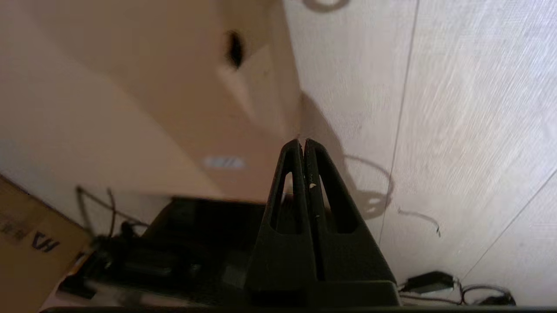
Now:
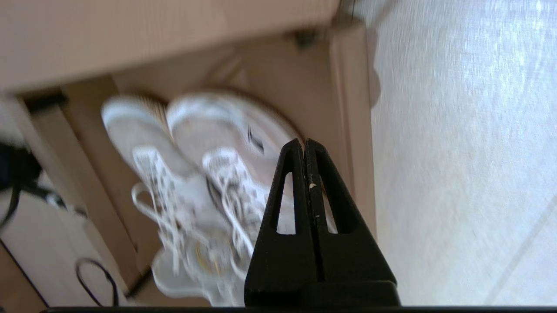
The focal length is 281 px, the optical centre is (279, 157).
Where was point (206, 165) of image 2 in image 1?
out of view
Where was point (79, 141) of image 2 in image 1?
out of view
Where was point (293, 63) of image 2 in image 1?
out of view
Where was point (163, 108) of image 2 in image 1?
out of view
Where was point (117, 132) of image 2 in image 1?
out of view
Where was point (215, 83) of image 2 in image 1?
out of view
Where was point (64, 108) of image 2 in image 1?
out of view
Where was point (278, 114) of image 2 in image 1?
out of view
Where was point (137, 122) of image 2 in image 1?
out of view
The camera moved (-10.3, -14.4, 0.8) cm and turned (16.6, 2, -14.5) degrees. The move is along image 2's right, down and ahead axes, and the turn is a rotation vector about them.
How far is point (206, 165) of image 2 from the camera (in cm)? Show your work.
In image 1: out of view, so can't triangulate
Depth: about 27.9 cm
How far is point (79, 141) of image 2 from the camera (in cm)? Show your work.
In image 1: out of view, so can't triangulate
Depth: about 30.5 cm
